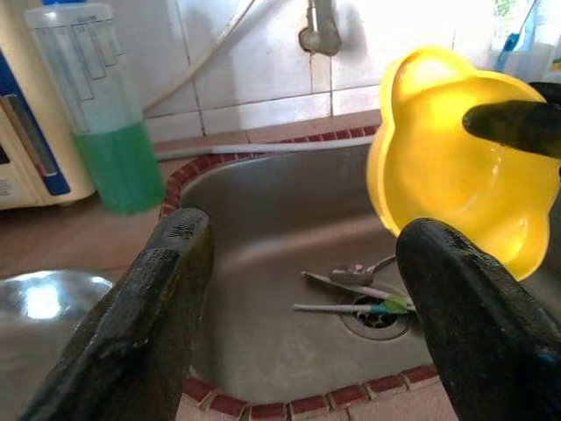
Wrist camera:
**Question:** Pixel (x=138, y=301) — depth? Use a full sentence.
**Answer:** From the look of it, pixel (x=138, y=301) is 6.1 cm from the camera.

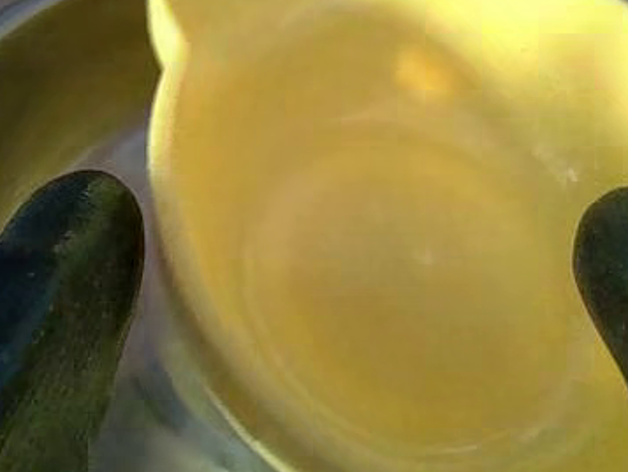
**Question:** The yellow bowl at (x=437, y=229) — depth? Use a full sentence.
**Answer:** From the look of it, the yellow bowl at (x=437, y=229) is 14.3 cm from the camera.

